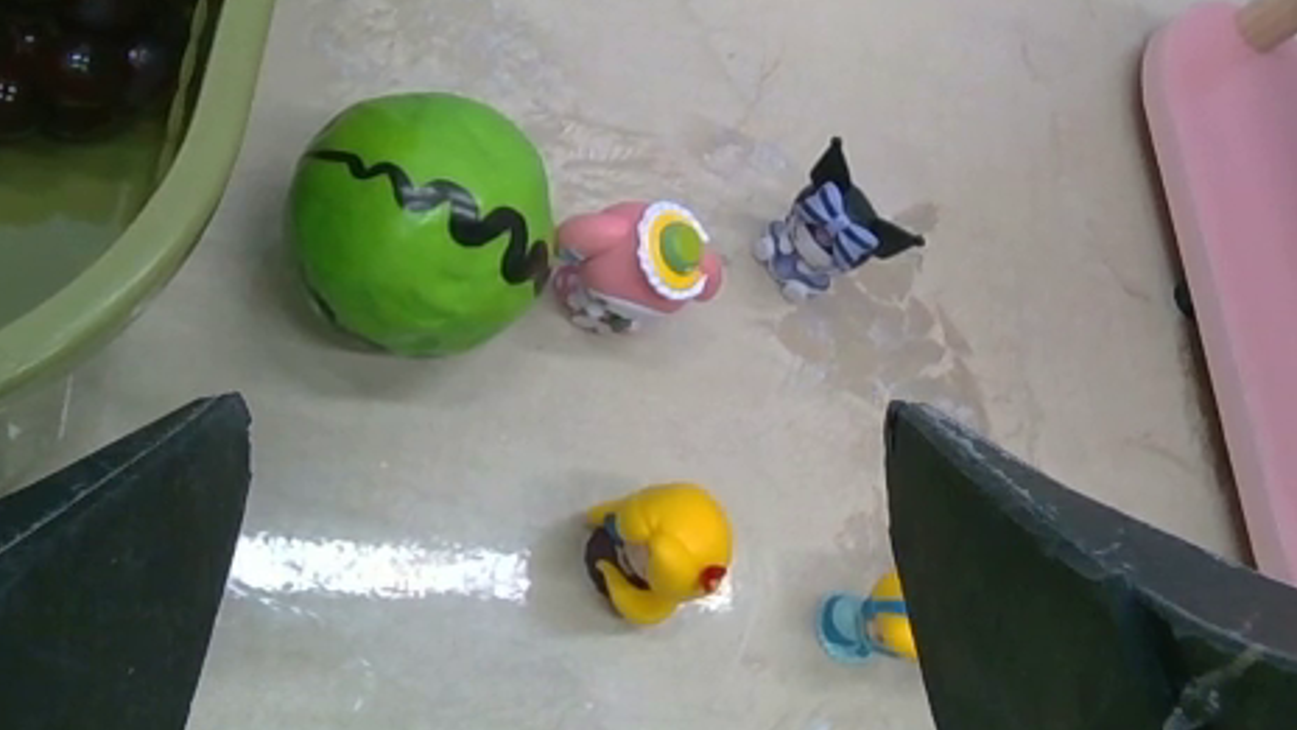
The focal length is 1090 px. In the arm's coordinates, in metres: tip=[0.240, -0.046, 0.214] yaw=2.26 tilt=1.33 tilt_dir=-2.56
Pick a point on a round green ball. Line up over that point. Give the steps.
Round green ball: at (420, 219)
Where the gripper would land: (308, 619)
Error right in the image ≈ 0.006 m
Error up in the image ≈ 0.095 m
Image right, in the arm's axes = (cos(yaw), sin(yaw)) = (cos(2.26), sin(2.26)) = (-0.636, 0.772)
Image up, in the arm's axes = (-sin(yaw), cos(yaw)) = (-0.772, -0.636)
Move = error right · image right + error up · image up = 0.006 · (-0.636, 0.772) + 0.095 · (-0.772, -0.636) = (-0.077, -0.056) m
Target = tip + move = (0.240, -0.046) + (-0.077, -0.056) = (0.163, -0.102) m
Length of the move = √((-0.077)² + (-0.056)²) = 0.095 m
Lined up before the move (within 0.02 m)? 0.095 ≥ 0.02, so no
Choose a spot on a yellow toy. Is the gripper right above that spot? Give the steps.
Yellow toy: at (663, 541)
Where the gripper would land: (308, 619)
Error right in the image ≈ 0.090 m
Error up in the image ≈ 0.019 m
Image right, in the arm's axes = (cos(yaw), sin(yaw)) = (cos(2.26), sin(2.26)) = (-0.636, 0.772)
Image up, in the arm's axes = (-sin(yaw), cos(yaw)) = (-0.772, -0.636)
Move = error right · image right + error up · image up = 0.090 · (-0.636, 0.772) + 0.019 · (-0.772, -0.636) = (-0.072, 0.057) m
Target = tip + move = (0.240, -0.046) + (-0.072, 0.057) = (0.168, 0.011) m
Length of the move = √((-0.072)² + 0.057²) = 0.092 m
Lined up (within 0.02 m)? 0.092 ≥ 0.02, so no
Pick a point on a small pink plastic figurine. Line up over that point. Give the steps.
Small pink plastic figurine: at (638, 258)
Where the gripper would land: (308, 619)
Error right in the image ≈ 0.081 m
Error up in the image ≈ 0.107 m
Image right, in the arm's axes = (cos(yaw), sin(yaw)) = (cos(2.26), sin(2.26)) = (-0.636, 0.772)
Image up, in the arm's axes = (-sin(yaw), cos(yaw)) = (-0.772, -0.636)
Move = error right · image right + error up · image up = 0.081 · (-0.636, 0.772) + 0.107 · (-0.772, -0.636) = (-0.134, -0.006) m
Target = tip + move = (0.240, -0.046) + (-0.134, -0.006) = (0.106, -0.052) m
Length of the move = √((-0.134)² + (-0.006)²) = 0.134 m
Lined up before the move (within 0.02 m)? 0.134 ≥ 0.02, so no
